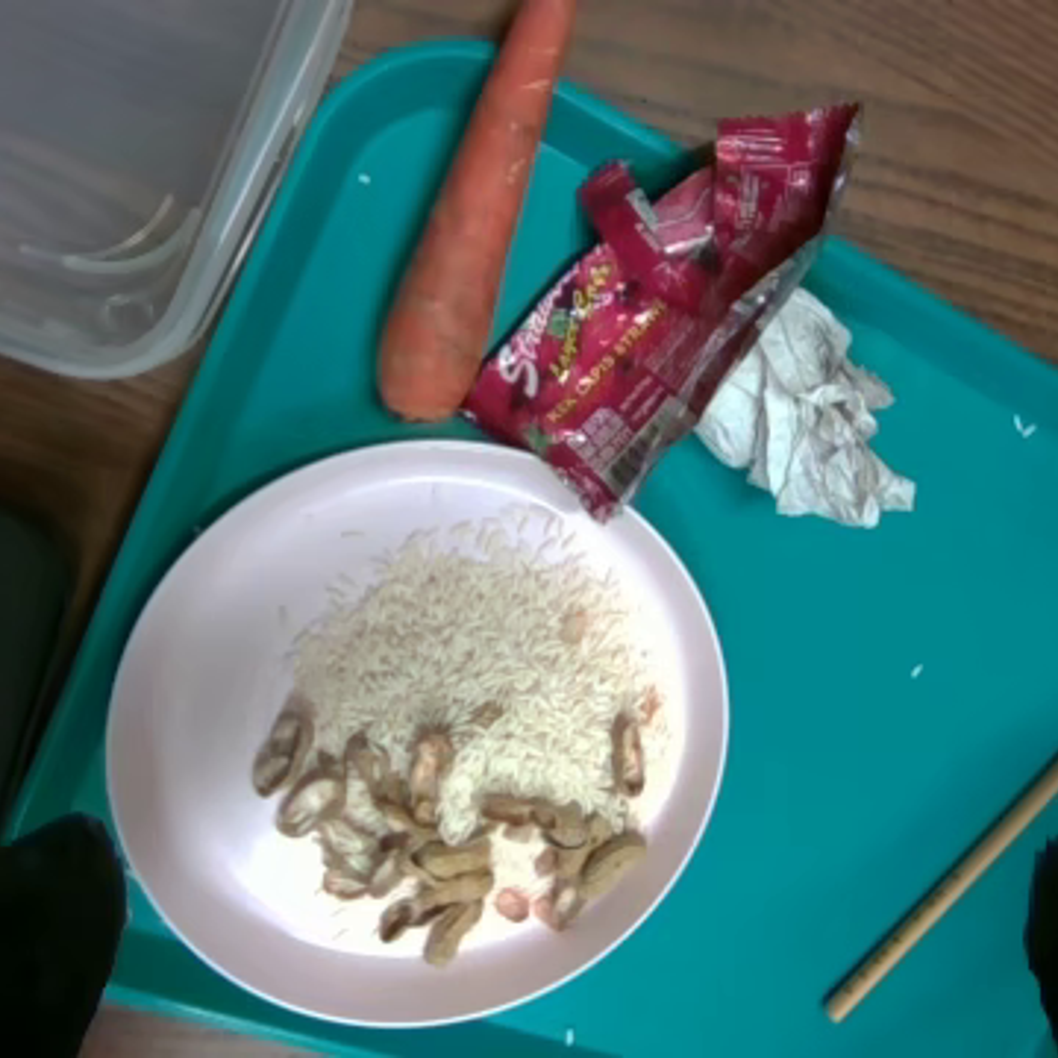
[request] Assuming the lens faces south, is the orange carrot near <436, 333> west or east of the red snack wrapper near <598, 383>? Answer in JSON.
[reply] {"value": "east"}
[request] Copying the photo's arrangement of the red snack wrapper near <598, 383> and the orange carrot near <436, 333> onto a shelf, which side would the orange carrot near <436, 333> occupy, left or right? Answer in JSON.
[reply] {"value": "left"}
